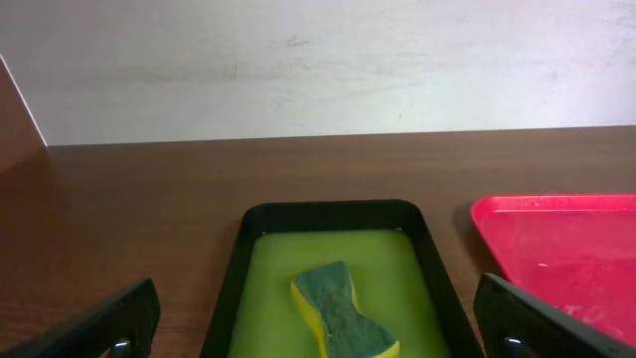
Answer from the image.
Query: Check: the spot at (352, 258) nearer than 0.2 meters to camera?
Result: no
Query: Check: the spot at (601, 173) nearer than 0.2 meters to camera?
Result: no
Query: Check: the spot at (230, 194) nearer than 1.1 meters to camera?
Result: yes
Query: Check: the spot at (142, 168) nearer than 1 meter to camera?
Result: yes
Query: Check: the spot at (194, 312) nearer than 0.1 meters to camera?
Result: no
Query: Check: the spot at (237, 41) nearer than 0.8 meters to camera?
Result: yes
